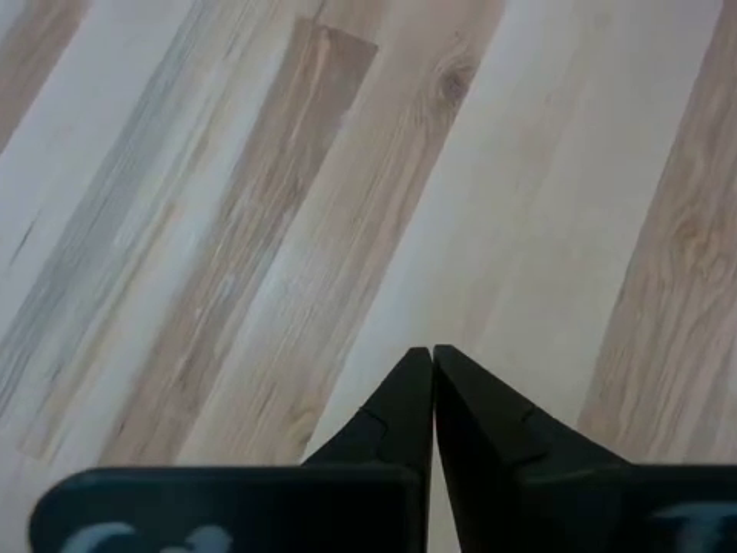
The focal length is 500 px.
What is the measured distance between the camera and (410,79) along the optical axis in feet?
0.705

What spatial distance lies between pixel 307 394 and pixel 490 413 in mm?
130

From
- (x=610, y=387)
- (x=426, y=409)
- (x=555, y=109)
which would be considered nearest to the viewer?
(x=426, y=409)

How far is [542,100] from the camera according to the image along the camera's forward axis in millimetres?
209

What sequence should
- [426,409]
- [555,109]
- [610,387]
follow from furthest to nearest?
[555,109] > [610,387] > [426,409]

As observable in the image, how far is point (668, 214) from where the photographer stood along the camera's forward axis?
0.644ft

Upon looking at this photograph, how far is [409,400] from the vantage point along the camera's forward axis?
0.251ft

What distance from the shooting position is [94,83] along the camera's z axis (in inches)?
8.83

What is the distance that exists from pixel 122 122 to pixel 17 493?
155mm

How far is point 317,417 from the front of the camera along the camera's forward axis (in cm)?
19.0

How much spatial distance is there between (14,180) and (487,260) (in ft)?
0.669

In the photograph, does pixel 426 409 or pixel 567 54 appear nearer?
pixel 426 409

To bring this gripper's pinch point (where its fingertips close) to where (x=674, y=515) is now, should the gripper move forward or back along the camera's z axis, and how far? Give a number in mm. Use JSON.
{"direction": "back", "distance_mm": 74}

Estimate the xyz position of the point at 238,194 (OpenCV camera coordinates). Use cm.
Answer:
(-5.4, -3.4, 21.0)

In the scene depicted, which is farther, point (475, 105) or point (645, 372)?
point (475, 105)

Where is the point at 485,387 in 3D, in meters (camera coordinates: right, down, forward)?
(0.020, 0.019, 0.082)

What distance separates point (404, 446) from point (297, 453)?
13.7 cm

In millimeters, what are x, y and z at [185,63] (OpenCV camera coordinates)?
(-81, -94, 223)

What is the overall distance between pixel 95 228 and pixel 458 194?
152 millimetres

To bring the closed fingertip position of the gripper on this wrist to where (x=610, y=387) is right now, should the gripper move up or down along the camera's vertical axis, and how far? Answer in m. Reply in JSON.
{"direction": "down", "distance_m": 0.022}

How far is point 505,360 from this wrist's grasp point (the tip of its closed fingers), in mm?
91

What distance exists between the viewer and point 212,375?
19.6 centimetres

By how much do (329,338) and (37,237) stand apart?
131 millimetres

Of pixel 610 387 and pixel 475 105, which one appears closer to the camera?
pixel 610 387

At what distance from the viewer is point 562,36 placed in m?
0.214

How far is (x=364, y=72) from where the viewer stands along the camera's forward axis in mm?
217

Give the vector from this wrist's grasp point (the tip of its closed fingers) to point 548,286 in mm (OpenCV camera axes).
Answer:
(57, -16, 85)
